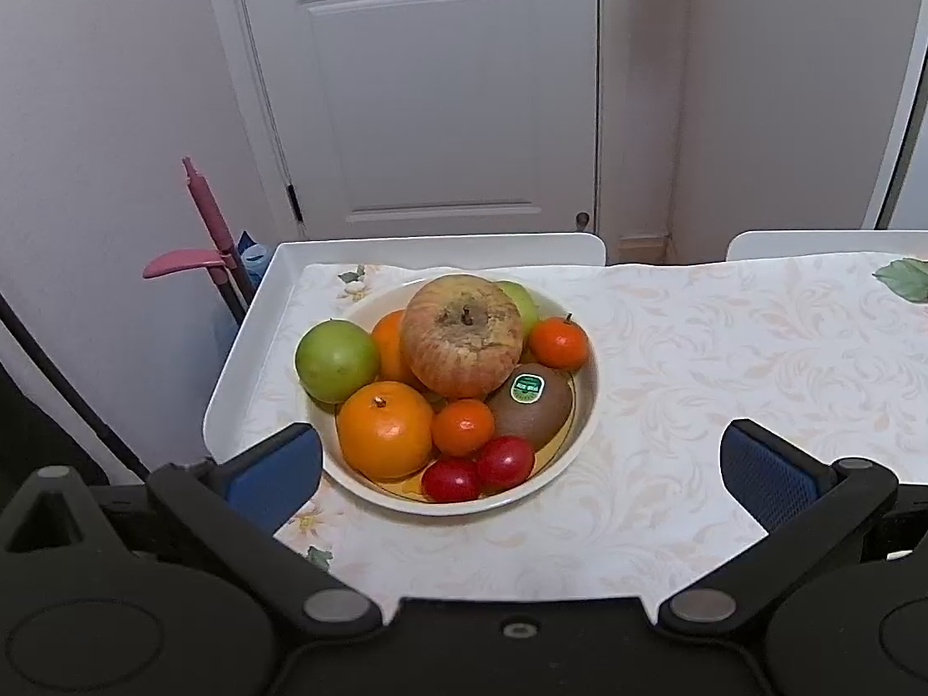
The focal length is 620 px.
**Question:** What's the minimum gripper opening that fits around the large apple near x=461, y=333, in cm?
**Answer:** 7.0 cm.

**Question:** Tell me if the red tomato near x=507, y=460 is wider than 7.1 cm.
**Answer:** No.

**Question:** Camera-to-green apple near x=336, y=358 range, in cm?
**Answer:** 36.5 cm.

